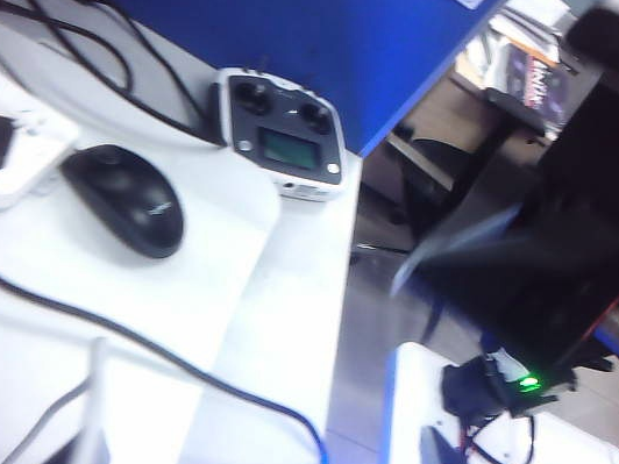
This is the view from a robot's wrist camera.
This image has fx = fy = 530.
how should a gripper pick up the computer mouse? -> gently, gripping it by its sides
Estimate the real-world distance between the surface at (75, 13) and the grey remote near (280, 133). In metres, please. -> 0.27m
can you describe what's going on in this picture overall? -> it's a tilted, slightly blurry view of a white desk with a black computer mouse, a white and dark handheld controller and some black cables on it. a blue panel stands behind the desk, and a large dark blurry shape fills much of the right side. near the bottom right there's a small dark device with a glowing green light.
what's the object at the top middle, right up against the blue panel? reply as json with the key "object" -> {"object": "handheld remote controller with two sticks and a small screen"}
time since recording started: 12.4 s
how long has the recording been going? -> it's been going for 12.4 seconds.
